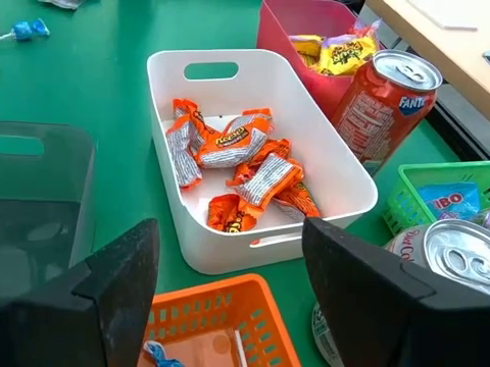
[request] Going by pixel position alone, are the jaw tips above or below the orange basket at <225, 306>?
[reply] above
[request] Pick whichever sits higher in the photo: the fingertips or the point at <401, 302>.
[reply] the fingertips
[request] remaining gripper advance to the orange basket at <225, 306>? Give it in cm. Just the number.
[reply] 7.5
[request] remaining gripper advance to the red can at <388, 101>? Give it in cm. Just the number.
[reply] 16.3
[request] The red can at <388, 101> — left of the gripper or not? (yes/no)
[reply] no
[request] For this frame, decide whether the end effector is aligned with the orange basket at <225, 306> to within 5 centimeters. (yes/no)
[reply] no
